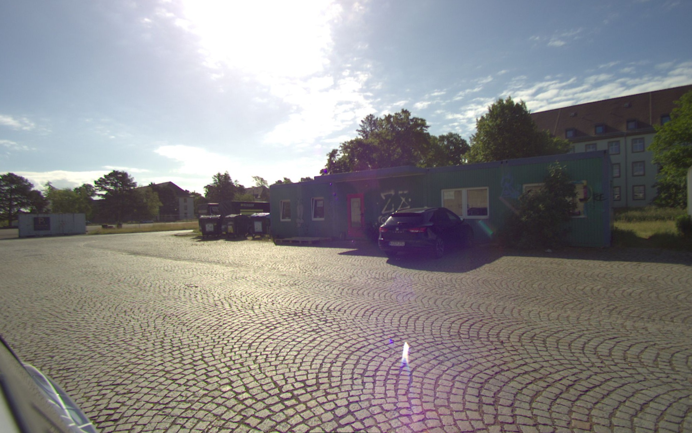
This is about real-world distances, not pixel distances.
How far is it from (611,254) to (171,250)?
1700 cm

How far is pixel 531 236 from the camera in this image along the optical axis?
37.3 feet

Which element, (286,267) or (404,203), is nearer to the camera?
(286,267)

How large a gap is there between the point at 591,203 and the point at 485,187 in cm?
329

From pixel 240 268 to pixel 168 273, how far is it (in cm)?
198

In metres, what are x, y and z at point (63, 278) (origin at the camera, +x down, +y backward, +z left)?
(1.57, -9.21, 7.10)

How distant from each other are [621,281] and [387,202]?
32.7ft

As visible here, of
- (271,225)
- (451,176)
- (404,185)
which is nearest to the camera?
(451,176)

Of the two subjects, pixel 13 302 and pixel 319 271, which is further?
pixel 319 271

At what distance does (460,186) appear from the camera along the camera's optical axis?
547 inches

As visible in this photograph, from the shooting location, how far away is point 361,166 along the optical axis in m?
40.0

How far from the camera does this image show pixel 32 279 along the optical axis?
9355 millimetres

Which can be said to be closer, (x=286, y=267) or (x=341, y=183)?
(x=286, y=267)

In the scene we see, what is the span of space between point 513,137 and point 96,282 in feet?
119

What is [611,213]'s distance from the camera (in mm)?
11055

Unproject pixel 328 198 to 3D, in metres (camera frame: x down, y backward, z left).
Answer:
(-0.79, -18.04, 0.60)

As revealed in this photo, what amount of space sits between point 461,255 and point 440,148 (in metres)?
69.1

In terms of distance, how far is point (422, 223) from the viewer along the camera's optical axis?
986 cm

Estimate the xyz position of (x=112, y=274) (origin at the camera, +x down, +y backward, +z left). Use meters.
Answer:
(1.54, -9.72, 6.15)

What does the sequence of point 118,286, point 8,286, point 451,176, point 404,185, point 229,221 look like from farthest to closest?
point 229,221
point 404,185
point 451,176
point 8,286
point 118,286

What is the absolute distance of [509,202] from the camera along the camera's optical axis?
42.0ft

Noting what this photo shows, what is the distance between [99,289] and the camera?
24.2 ft

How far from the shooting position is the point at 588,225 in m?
11.4
